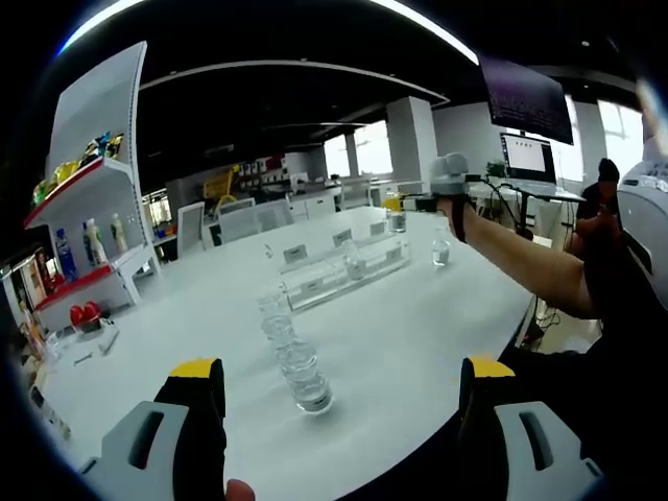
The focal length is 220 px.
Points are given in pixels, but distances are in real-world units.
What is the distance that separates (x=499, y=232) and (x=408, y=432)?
32.9 cm

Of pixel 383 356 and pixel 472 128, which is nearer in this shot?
pixel 383 356

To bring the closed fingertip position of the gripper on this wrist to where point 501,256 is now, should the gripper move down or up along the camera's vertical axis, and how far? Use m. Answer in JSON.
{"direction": "up", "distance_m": 0.048}

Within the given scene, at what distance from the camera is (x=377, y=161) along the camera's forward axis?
17.426ft

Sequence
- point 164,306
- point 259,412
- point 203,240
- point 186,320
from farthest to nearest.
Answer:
point 203,240, point 164,306, point 186,320, point 259,412

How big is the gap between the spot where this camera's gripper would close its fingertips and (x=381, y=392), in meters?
0.169

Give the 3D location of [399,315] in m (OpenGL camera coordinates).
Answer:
(0.103, -0.108, -0.374)

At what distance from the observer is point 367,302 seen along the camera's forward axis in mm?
431

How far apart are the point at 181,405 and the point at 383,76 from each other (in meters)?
4.068

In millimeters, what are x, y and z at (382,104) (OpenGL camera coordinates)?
(971, 3526, -4276)

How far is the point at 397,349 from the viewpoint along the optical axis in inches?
11.81

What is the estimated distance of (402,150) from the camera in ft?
13.994

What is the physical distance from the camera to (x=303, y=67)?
7.778ft

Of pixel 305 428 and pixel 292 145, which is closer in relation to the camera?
pixel 305 428

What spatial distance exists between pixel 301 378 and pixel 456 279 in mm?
408

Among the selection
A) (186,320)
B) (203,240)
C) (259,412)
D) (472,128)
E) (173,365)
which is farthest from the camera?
(472,128)

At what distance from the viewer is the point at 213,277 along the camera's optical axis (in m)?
0.666

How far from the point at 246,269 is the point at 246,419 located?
543 mm

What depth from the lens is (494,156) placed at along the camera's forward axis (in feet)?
11.876

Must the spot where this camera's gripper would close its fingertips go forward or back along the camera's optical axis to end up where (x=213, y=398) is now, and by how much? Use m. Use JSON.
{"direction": "back", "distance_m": 0.058}

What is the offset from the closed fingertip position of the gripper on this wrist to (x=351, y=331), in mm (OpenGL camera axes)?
(19, -78, -231)

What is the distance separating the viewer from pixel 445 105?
13.346 ft

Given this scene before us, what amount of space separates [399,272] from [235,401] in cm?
44.6

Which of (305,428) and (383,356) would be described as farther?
(383,356)

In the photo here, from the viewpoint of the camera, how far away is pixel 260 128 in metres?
4.327

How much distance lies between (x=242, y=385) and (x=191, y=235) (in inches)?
59.24

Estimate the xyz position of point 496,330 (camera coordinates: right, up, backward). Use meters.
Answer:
(0.253, -0.123, -0.281)
